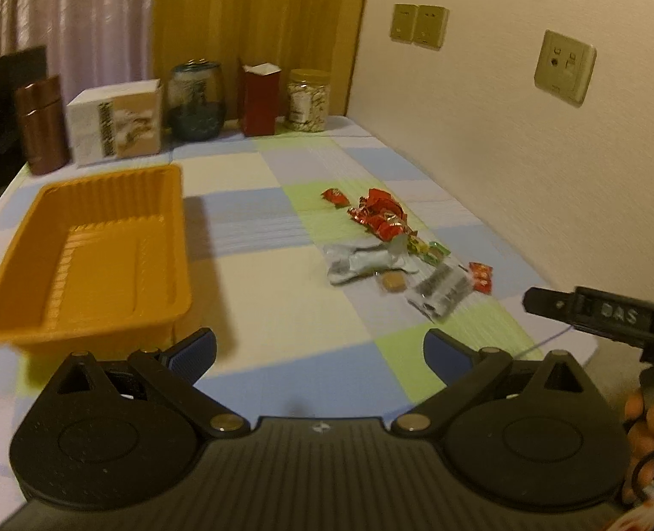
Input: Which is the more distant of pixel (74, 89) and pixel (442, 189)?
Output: Pixel (74, 89).
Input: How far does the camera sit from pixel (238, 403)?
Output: ~8.9 inches.
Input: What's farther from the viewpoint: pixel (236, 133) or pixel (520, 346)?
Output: Pixel (236, 133).
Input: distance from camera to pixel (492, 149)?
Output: ~17.3 inches.
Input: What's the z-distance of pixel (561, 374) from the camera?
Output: ~2.9 inches.
